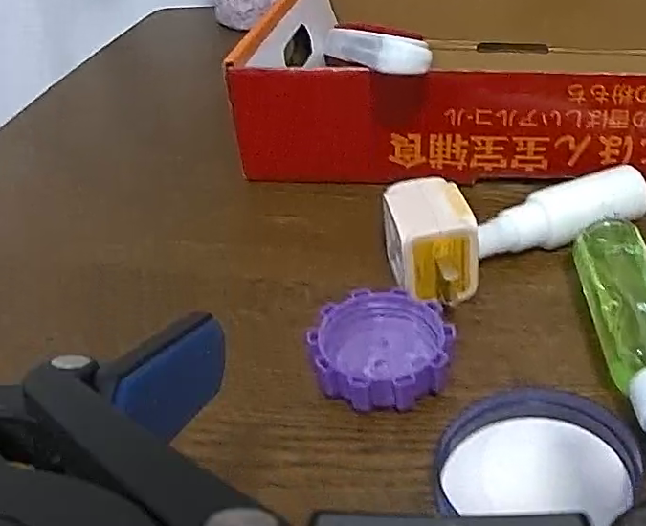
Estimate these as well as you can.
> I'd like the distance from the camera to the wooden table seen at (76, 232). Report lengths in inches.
14.9 inches
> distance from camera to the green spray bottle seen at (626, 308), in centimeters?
24.8 centimeters
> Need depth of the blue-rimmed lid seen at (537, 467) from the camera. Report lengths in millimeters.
222 millimeters
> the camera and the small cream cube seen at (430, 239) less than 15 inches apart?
yep
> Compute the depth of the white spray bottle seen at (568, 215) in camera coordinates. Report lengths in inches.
12.3 inches
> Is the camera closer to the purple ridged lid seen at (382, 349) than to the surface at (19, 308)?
yep
